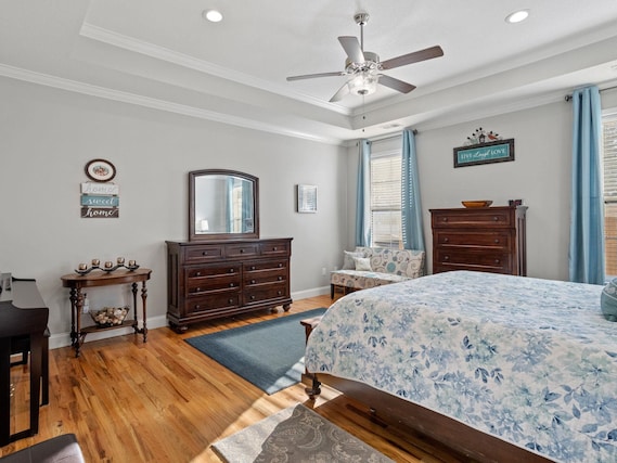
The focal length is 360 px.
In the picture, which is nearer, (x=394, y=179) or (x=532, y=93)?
(x=532, y=93)

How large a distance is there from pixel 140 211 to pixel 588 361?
13.3 feet

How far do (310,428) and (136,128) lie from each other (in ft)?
11.7

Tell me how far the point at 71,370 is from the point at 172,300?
132 centimetres

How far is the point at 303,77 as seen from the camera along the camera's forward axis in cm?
291

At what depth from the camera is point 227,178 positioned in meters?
4.75

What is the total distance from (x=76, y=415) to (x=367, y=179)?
4.96 metres

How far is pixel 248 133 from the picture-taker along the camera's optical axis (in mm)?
5006

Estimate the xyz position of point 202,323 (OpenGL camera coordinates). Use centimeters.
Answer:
(-131, -113, -432)

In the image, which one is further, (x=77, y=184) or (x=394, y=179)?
(x=394, y=179)

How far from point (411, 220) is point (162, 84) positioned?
3763mm

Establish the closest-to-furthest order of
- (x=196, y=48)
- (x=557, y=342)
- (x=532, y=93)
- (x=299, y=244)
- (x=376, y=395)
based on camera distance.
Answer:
1. (x=557, y=342)
2. (x=376, y=395)
3. (x=196, y=48)
4. (x=532, y=93)
5. (x=299, y=244)

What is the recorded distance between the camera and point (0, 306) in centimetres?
198

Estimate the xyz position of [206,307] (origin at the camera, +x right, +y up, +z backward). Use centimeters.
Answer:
(-121, -90, -416)

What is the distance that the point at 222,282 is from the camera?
4.31 metres

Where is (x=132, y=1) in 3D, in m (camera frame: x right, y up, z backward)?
(-1.32, 1.73, -2.63)

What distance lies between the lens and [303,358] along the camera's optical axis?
10.7 ft

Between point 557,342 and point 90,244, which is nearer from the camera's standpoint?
point 557,342

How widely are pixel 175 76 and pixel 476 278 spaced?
3.42 metres

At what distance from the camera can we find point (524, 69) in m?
3.80

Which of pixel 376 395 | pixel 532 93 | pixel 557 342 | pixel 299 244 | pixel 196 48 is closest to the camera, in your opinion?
pixel 557 342

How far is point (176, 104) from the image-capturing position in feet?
13.7

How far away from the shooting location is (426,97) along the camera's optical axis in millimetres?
4621
